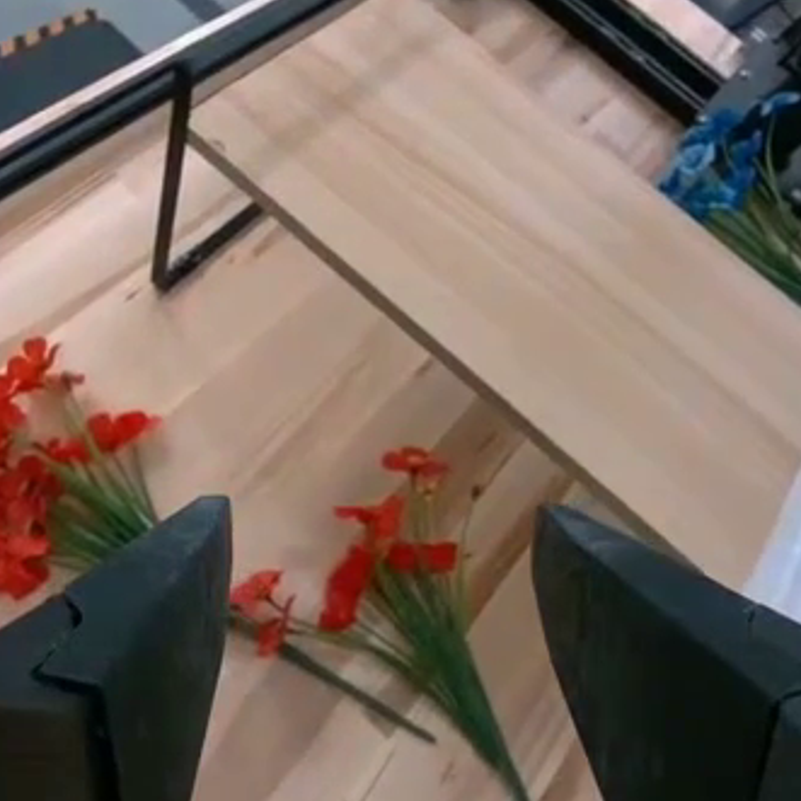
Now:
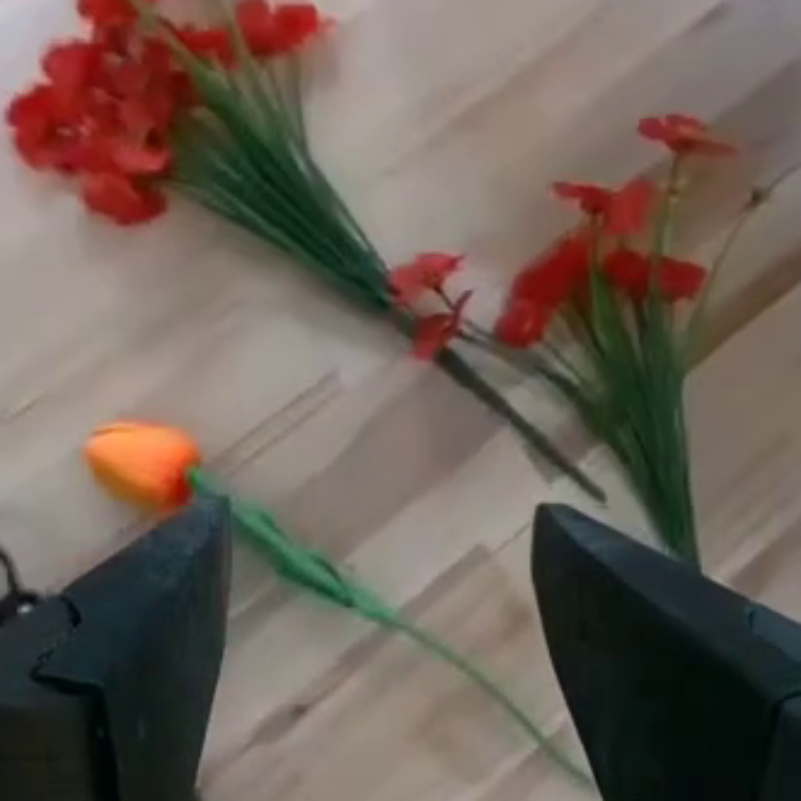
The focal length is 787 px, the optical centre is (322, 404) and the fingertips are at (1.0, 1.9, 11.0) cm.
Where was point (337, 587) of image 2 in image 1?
out of view
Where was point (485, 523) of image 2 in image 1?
[345, 784]
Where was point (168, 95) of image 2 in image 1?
[43, 493]
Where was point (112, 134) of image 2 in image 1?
[1, 528]
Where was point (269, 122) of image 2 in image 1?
[120, 496]
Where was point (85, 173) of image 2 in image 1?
out of view
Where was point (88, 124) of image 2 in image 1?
out of view
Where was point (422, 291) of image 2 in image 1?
[257, 603]
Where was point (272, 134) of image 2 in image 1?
[122, 505]
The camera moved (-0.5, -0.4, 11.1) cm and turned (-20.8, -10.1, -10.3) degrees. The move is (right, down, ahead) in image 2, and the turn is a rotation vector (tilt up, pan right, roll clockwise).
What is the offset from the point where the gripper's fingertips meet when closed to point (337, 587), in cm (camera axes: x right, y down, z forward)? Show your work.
Same point in image 1: out of view, so can't triangulate
Estimated depth: about 32.5 cm
Right of the camera = (x - centre x) * depth / focal length = (337 - 322) * 32.5 / 787 = 0.6 cm
Down from the camera = (y - centre y) * depth / focal length = (587 - 404) * 32.5 / 787 = 7.6 cm
Offset = (right, down, depth) - fingertips = (0.6, 7.6, 32.5) - (1.0, 1.9, 11.0) = (-0.4, 5.7, 21.5) cm
If I closed now, would that point be between the fingertips? no
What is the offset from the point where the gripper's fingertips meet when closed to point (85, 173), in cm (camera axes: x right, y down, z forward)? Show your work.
Same point in image 1: out of view, so can't triangulate
Estimated depth: about 31.2 cm
Right of the camera = (x - centre x) * depth / focal length = (85 - 322) * 31.2 / 787 = -9.4 cm
Down from the camera = (y - centre y) * depth / focal length = (173 - 404) * 31.2 / 787 = -9.2 cm
Offset = (right, down, depth) - fingertips = (-9.4, -9.2, 31.2) - (1.0, 1.9, 11.0) = (-10.4, -11.1, 20.2) cm
If I closed now, would that point be between the fingertips? no
